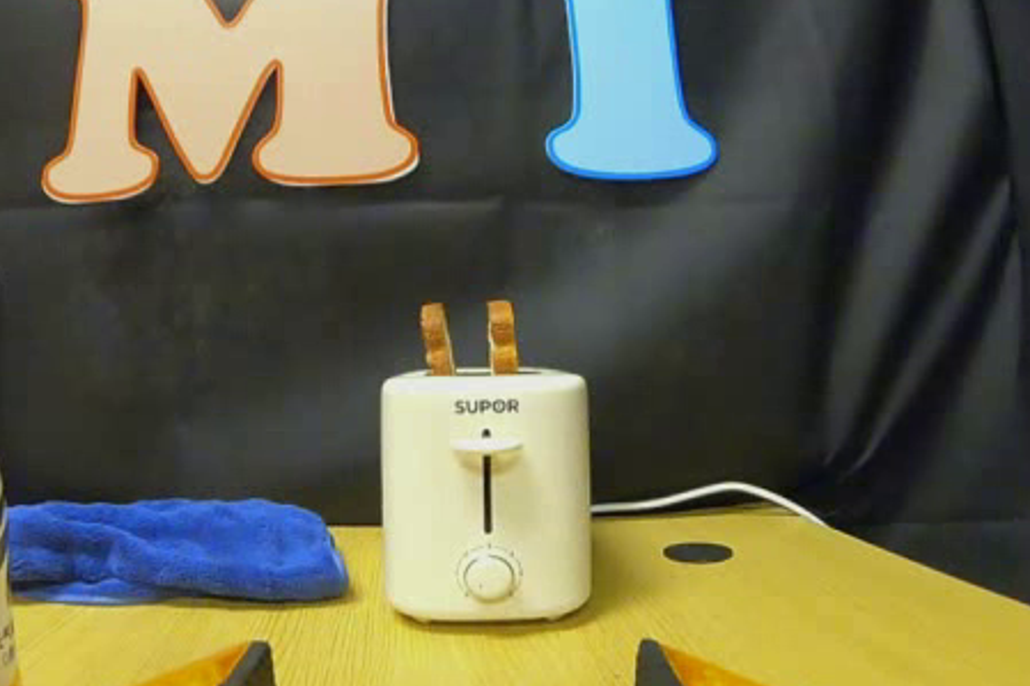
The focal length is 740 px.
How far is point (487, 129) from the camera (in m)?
0.826
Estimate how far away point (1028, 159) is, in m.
0.840
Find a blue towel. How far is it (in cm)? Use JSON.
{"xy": [157, 547], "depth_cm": 51.5}
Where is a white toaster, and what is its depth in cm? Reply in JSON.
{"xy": [482, 432], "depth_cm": 42.4}
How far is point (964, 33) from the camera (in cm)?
87.1
